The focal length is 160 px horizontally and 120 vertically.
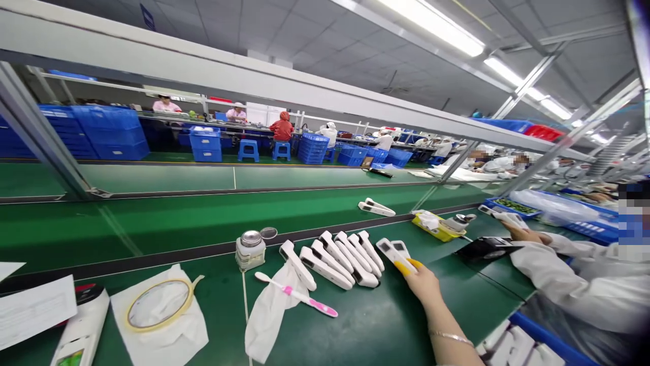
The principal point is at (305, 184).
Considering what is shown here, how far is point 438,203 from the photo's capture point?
4.961ft

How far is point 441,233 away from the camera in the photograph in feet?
1.90

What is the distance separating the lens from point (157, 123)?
356.1cm

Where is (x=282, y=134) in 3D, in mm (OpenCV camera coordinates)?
(-463, -1364, 3257)

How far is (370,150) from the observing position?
421.2 cm

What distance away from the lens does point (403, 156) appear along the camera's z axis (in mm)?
4747

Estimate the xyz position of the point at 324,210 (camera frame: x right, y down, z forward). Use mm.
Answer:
(83, 142, 662)

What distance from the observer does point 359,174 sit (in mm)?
1415

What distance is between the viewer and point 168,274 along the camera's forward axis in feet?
1.09

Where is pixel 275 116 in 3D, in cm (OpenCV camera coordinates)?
(-84.4, -260.5, 462.1)

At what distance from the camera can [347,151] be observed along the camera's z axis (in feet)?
12.53

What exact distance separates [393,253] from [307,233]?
9.84 inches

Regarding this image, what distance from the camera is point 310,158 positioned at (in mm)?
3640
